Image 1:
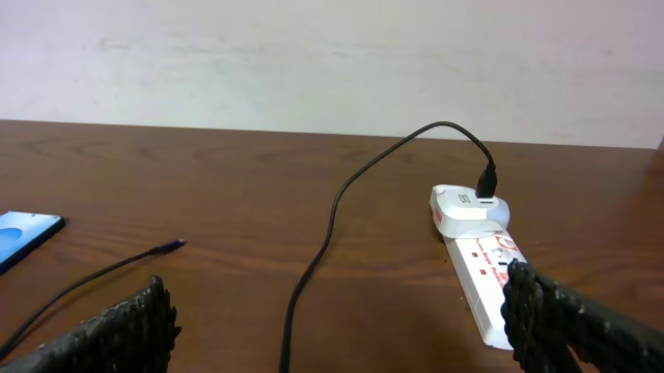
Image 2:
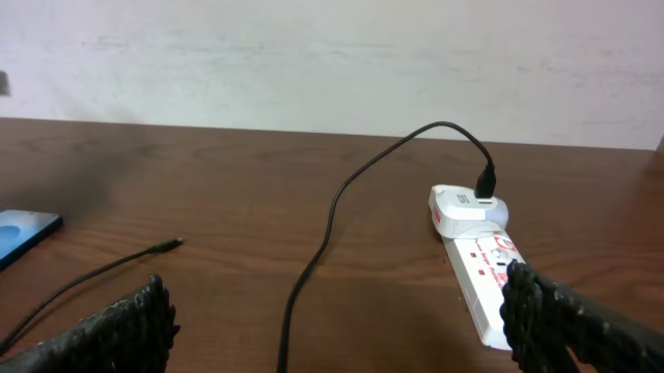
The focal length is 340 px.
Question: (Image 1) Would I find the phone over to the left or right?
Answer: left

